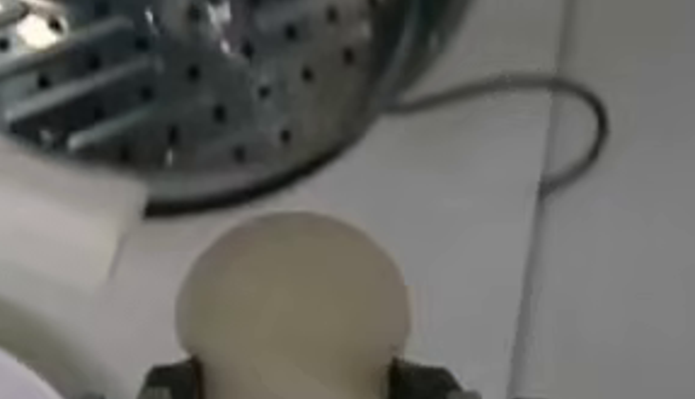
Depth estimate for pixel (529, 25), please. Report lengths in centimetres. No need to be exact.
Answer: I'd say 62 cm.
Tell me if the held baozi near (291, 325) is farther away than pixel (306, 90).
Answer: No
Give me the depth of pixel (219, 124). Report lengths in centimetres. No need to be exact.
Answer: I'd estimate 37 cm.
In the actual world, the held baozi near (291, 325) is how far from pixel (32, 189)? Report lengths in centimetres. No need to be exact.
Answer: Just about 12 cm.
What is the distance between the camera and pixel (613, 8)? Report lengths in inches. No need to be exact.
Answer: I'd say 25 in.
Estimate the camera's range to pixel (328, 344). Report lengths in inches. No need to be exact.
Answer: I'd say 9 in.
